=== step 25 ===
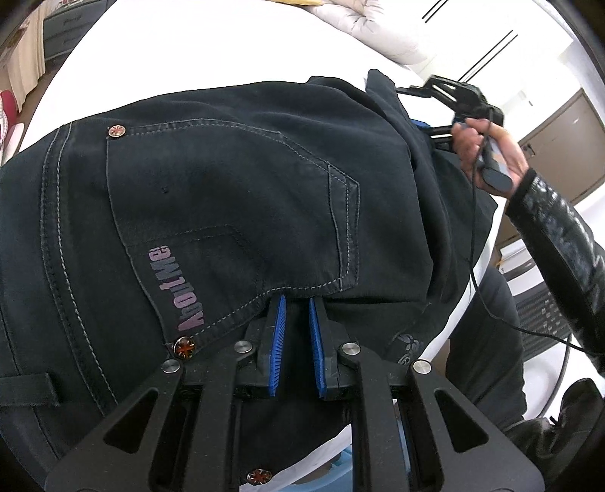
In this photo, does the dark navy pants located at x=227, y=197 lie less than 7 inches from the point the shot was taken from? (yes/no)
yes
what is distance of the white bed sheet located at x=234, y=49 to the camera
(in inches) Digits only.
9.9
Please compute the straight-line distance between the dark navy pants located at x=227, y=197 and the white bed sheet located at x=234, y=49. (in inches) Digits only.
12.2
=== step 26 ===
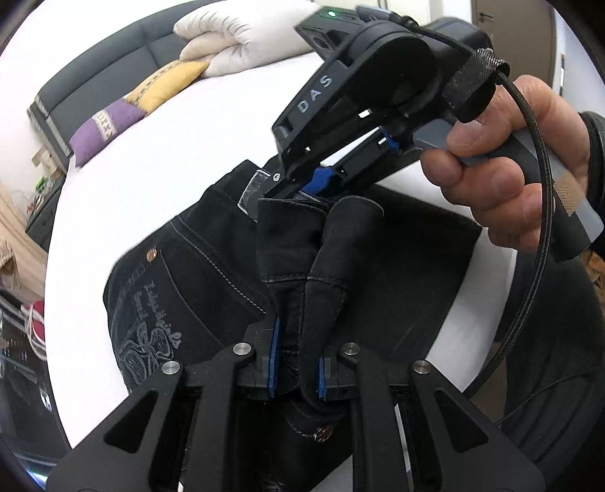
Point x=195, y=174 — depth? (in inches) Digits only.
14.5
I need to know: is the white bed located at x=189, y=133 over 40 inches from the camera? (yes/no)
no
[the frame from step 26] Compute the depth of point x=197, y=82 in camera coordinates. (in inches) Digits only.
37.3
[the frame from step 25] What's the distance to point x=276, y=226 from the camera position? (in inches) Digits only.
4.6
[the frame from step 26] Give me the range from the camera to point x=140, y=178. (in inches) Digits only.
16.5
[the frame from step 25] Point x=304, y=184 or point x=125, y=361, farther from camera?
point x=304, y=184
